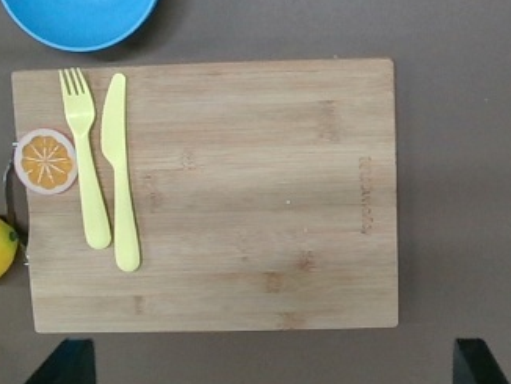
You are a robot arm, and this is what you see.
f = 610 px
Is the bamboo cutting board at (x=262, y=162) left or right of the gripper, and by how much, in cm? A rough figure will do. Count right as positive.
-3

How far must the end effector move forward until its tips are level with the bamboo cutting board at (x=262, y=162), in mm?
364

